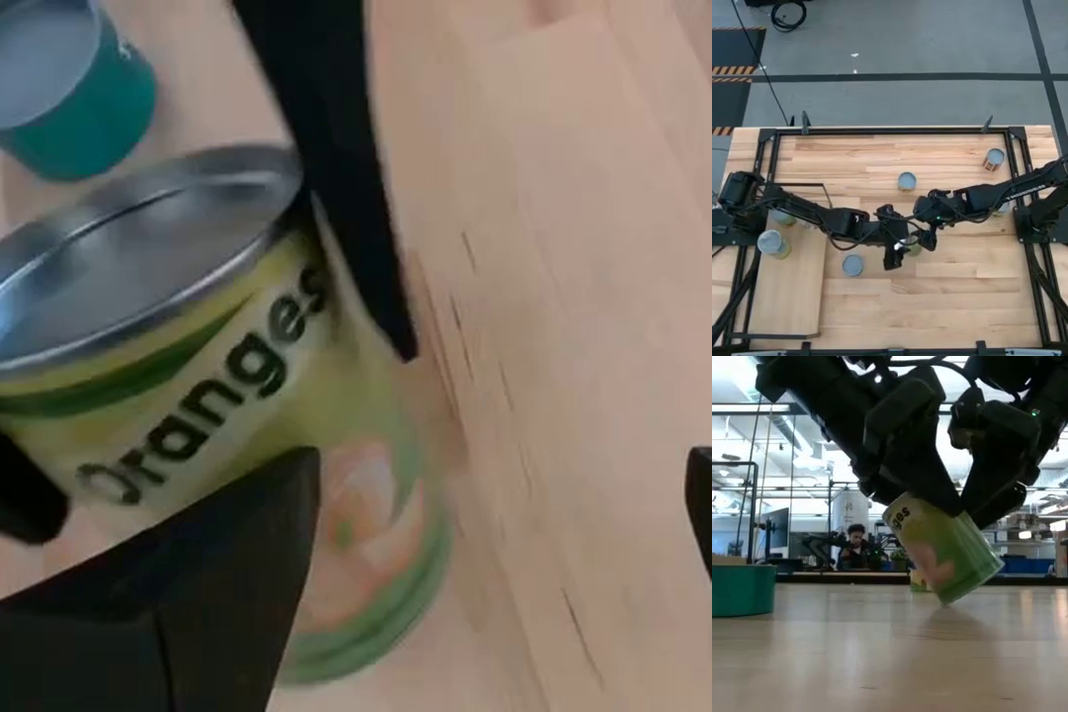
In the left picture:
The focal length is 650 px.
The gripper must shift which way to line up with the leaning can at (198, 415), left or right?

Left

